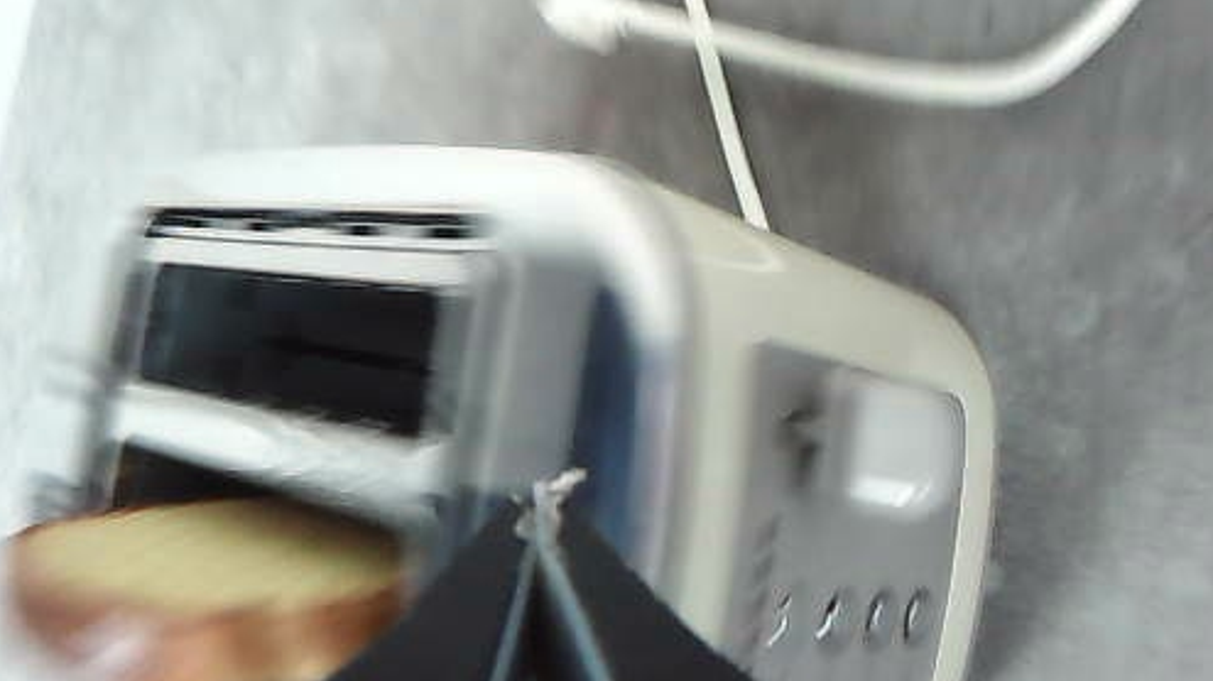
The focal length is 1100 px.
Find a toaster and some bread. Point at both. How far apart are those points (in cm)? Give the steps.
Toaster: pixel (393, 334), depth: about 29.7 cm
Bread: pixel (180, 603), depth: about 23.3 cm
Gap across the image: about 6.5 cm
Depth gap = 29.7 - 23.3 = 6.4 cm
Distance = sqrt(gap across the image^2 + depth gap^2) = sqrt(6.5^2 + 6.4^2) = 9.1 cm
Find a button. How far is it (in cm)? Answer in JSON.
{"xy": [915, 618], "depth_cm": 28.7}
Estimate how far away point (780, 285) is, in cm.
24.2
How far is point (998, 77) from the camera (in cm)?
35.5
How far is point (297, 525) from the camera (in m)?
0.279
